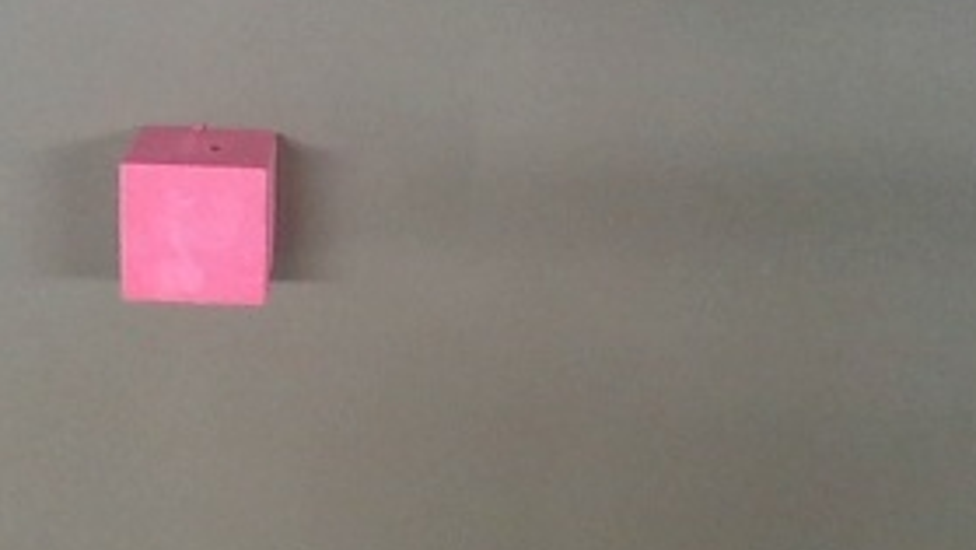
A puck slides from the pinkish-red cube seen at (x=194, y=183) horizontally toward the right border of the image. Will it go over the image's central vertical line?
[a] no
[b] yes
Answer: [b] yes
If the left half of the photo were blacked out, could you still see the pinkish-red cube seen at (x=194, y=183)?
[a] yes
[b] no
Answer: [b] no
